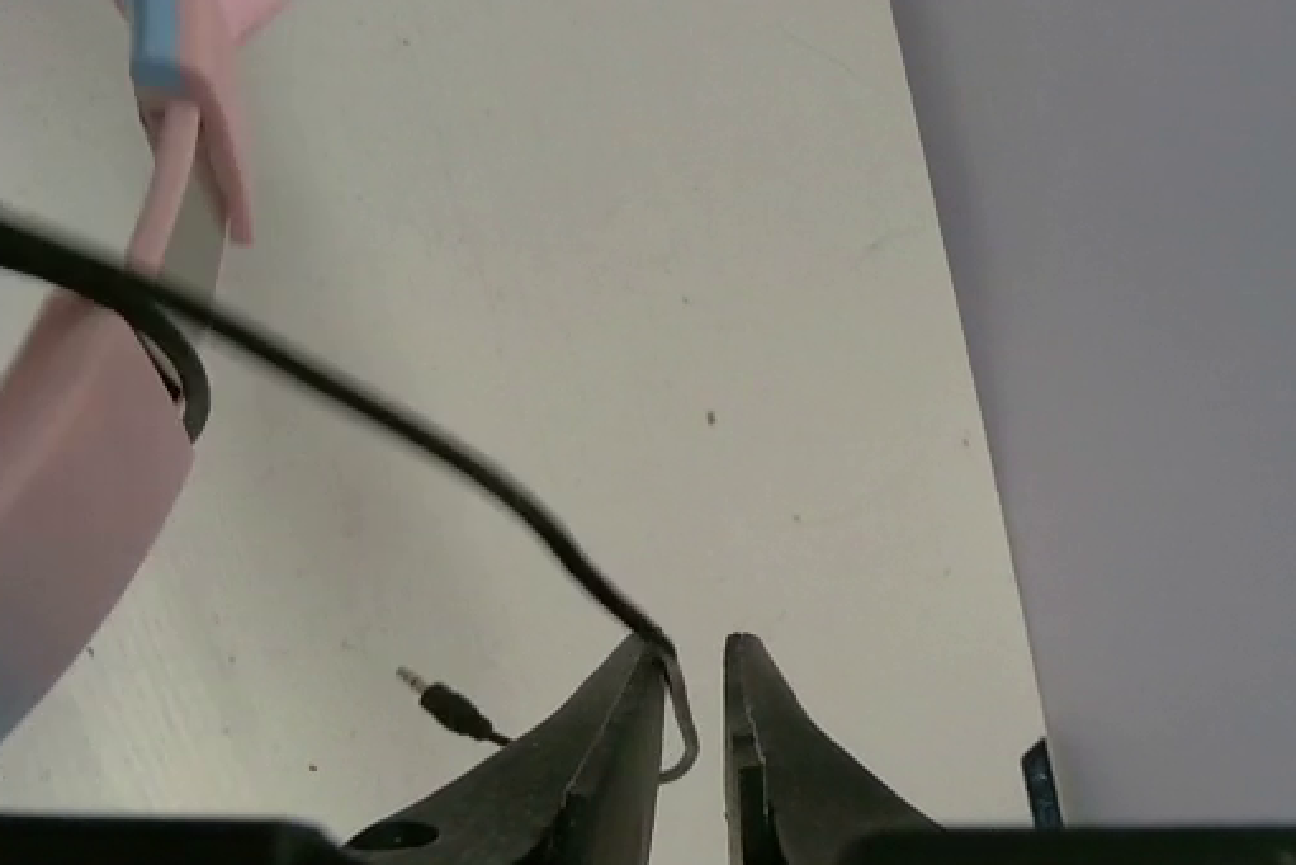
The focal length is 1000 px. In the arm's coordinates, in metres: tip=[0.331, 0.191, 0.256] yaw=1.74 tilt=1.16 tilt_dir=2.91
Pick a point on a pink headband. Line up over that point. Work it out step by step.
Pink headband: at (49, 500)
Going straight down, the gripper lands at: (236, 659)
Gap right in the picture ≈ -0.084 m
Gap up in the picture ≈ 0.012 m
Picture right, in the arm's axes = (cos(yaw), sin(yaw)) = (cos(1.74), sin(1.74)) = (-0.168, 0.986)
Picture up, in the arm's axes = (-sin(yaw), cos(yaw)) = (-0.986, -0.168)
Move = gap right * picture right + gap up * picture up = -0.084 * (-0.168, 0.986) + 0.012 * (-0.986, -0.168) = (0.002, -0.085) m
Goal = tip + move = (0.331, 0.191) + (0.002, -0.085) = (0.333, 0.106) m
Length of the move = sqrt(0.002^2 + (-0.085)^2) = 0.085 m
Lined up already (within 0.02 m)? 0.085 >= 0.02, so no
